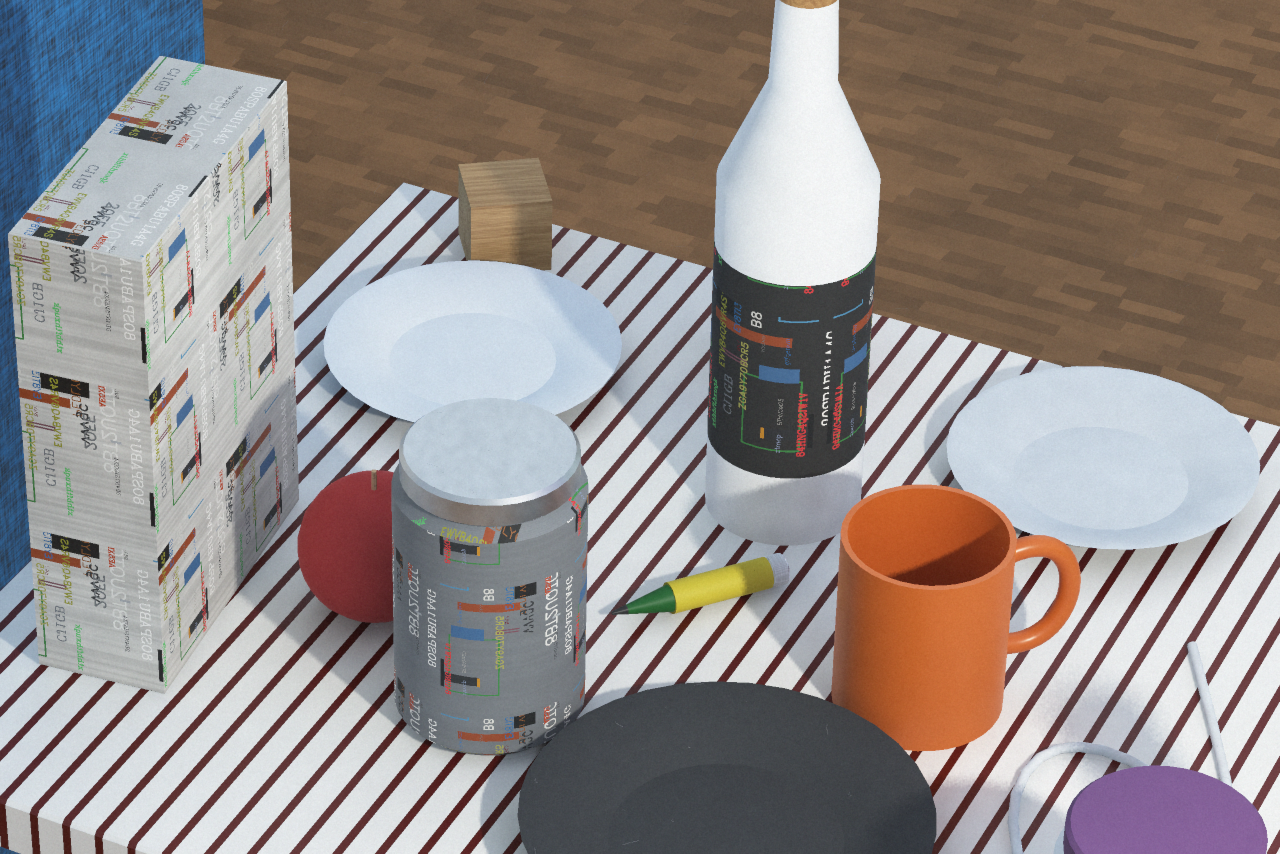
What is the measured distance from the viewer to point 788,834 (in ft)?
6.477

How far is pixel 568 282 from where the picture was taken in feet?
7.577

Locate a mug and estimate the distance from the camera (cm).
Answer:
(934, 612), 198.3 cm

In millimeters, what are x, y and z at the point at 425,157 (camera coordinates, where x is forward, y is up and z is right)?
(3825, 230, -183)

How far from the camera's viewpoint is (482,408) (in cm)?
199.1

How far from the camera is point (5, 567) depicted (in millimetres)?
2389

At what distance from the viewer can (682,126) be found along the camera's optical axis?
387.4 centimetres

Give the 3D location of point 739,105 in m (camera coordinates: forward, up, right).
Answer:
(3.905, 0.280, 0.087)

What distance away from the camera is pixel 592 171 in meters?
3.812

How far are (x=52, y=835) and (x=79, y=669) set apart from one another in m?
0.102

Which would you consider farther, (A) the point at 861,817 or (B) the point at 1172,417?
(B) the point at 1172,417

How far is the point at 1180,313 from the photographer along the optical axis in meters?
3.654

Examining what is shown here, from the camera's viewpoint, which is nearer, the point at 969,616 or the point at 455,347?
the point at 969,616

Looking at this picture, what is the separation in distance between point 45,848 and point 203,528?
16.7 cm

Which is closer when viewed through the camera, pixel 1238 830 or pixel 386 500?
pixel 1238 830

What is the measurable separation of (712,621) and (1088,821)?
13.62 inches

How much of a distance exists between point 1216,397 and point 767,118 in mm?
1571

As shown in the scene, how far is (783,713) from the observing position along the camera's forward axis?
202.5cm
